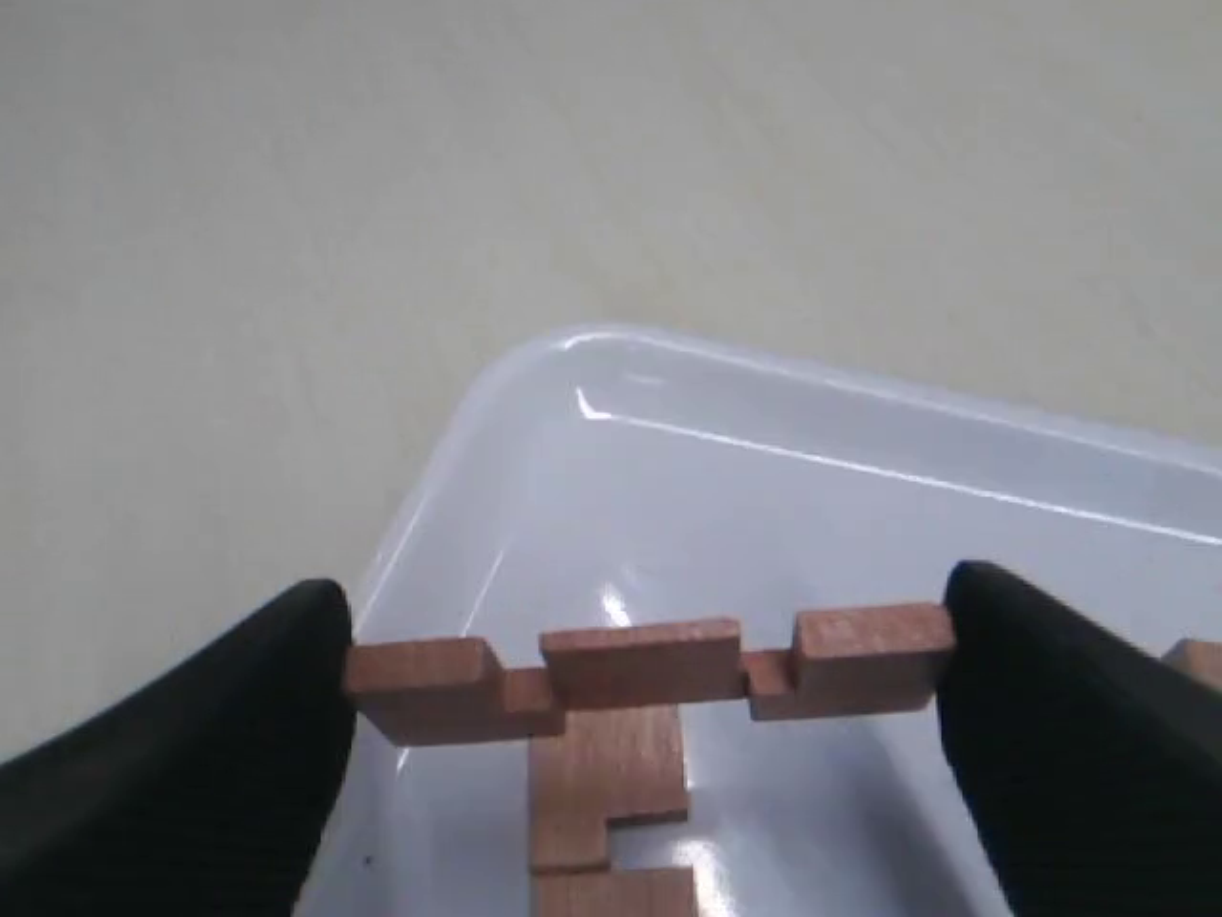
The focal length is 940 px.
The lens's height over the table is 0.162 m.
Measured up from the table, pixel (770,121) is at 0.000 m.
